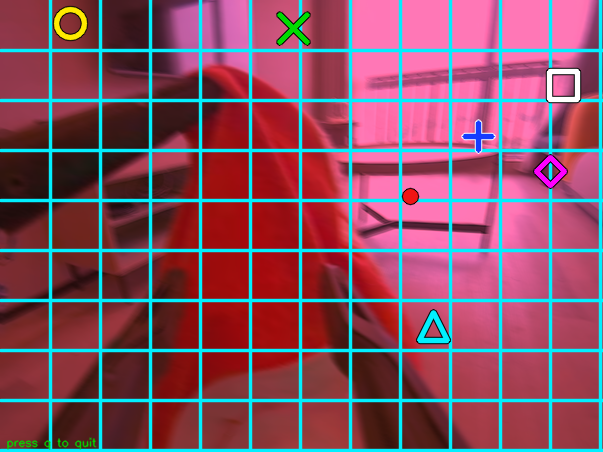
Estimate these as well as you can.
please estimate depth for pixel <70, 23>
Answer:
1.23m
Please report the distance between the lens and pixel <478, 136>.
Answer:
3.32m
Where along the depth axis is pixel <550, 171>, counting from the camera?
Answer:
2.70m
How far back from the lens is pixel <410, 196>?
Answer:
2.46m
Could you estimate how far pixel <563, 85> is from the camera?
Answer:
2.84m
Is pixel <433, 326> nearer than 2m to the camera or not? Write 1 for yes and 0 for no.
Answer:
1
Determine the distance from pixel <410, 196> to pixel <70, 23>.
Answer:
2.18m
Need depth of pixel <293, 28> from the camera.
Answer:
2.94m
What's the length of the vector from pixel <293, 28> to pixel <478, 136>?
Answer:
1.95m
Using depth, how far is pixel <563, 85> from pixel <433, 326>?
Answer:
2.76m
